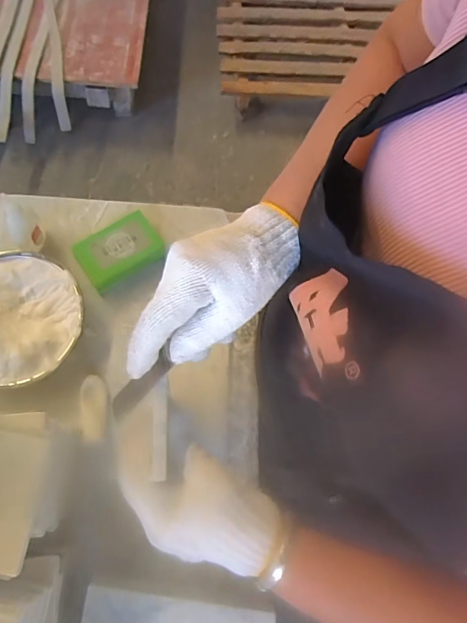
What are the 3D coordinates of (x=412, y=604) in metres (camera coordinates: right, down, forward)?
(0.114, 0.190, 0.307)

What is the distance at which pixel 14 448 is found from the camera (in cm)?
27.0

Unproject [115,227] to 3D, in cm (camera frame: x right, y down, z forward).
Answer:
(-14.0, -9.9, 49.4)

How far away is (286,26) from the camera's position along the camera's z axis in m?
1.749

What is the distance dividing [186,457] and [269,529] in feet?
0.247

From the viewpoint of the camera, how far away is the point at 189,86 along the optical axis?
1.555m

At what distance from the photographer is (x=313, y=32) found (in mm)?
1743

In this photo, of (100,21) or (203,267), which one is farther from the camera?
(100,21)

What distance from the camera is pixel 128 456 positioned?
0.324m

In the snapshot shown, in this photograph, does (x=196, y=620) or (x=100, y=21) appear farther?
(x=100, y=21)

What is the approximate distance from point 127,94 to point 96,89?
0.403ft

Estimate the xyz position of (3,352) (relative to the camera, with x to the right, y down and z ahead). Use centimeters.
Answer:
(-23.1, 4.1, 41.7)

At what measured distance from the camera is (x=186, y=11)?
170.0cm

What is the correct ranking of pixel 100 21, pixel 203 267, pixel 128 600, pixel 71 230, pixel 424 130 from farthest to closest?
1. pixel 100 21
2. pixel 71 230
3. pixel 128 600
4. pixel 203 267
5. pixel 424 130

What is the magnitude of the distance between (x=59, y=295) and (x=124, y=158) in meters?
1.358

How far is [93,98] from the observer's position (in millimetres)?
1481

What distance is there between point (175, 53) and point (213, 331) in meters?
1.656

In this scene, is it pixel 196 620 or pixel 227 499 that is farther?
pixel 196 620

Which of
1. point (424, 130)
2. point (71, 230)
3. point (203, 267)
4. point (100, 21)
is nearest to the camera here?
point (424, 130)

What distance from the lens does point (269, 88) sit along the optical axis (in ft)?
5.430

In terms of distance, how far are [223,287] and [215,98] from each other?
1538 mm

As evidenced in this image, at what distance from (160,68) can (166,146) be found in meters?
0.283

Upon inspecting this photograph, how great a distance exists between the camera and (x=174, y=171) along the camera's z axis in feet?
5.393
